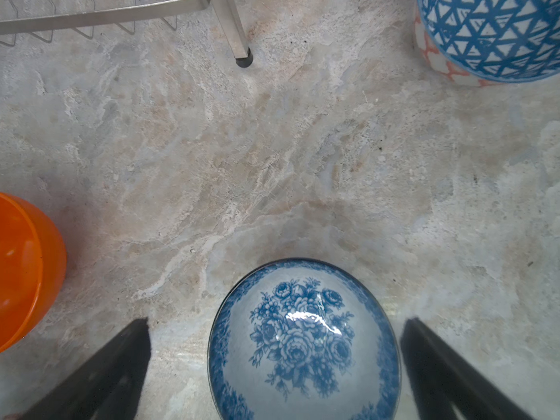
- How big is the sideways gap from the hand to the blue-white floral bowl at (302, 348), and which way?
- Right by 2.2cm
- How far are the fingers' ends from the dark-blue triangle bowl at (513, 8)?
- 28.4cm
- Is the blue-white floral bowl at (302, 348) beyond where the jaws end up after a 9cm advance along their pointing direction? Yes or no?
- No
- How far is the blue-white floral bowl at (302, 348) from the tool's pointing line, up or down, in the wrist camera image?
- Down by 11.4cm
